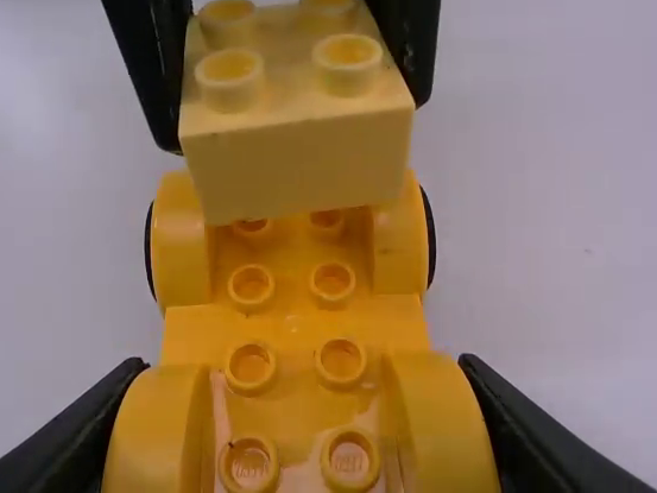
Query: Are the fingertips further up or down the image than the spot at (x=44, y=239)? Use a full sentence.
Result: The fingertips are further down in the image.
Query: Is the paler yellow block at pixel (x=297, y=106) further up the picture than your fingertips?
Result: Yes.
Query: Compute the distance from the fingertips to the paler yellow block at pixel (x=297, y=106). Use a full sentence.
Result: Measured at the fingertips, my distance to the paler yellow block at pixel (x=297, y=106) is 2.3 inches.
